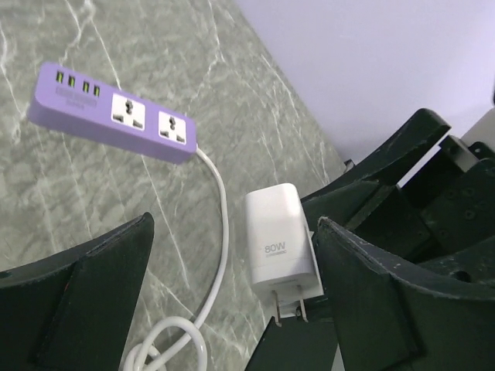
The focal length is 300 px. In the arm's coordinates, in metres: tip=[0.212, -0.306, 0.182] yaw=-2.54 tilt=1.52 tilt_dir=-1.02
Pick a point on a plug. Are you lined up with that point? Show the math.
Plug: pixel (286, 278)
Where the gripper would land if lowered straight down: (107, 292)
Error right in the picture ~ 0.020 m
Error up in the picture ~ -0.026 m (measured parallel to the ground, though from here the point appears above the landing spot)
Picture right, in the arm's axes = (cos(yaw), sin(yaw)) = (cos(-2.54), sin(-2.54)) = (-0.824, -0.566)
Picture up, in the arm's axes = (-sin(yaw), cos(yaw)) = (0.566, -0.824)
Move = error right * picture right + error up * picture up = 0.020 * (-0.824, -0.566) + (-0.026) * (0.566, -0.824) = (-0.031, 0.010) m
Target = tip + move = (0.212, -0.306) + (-0.031, 0.010) = (0.181, -0.296) m
Length of the move = sqrt((-0.031)**2 + 0.010**2) = 0.033 m
Lined up (within 0.02 m)? 0.033 >= 0.02, so no
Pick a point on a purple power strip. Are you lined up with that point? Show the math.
Purple power strip: pixel (73, 103)
Where the gripper would land if lowered straight down: (107, 292)
Error right in the picture ~ -0.084 m
Error up in the picture ~ 0.139 m
Picture right, in the arm's axes = (cos(yaw), sin(yaw)) = (cos(-2.54), sin(-2.54)) = (-0.824, -0.566)
Picture up, in the arm's axes = (-sin(yaw), cos(yaw)) = (0.566, -0.824)
Move = error right * picture right + error up * picture up = -0.084 * (-0.824, -0.566) + 0.139 * (0.566, -0.824) = (0.148, -0.067) m
Target = tip + move = (0.212, -0.306) + (0.148, -0.067) = (0.360, -0.373) m
Length of the move = sqrt(0.148**2 + (-0.067)**2) = 0.162 m
Lined up (within 0.02 m)? 0.162 >= 0.02, so no
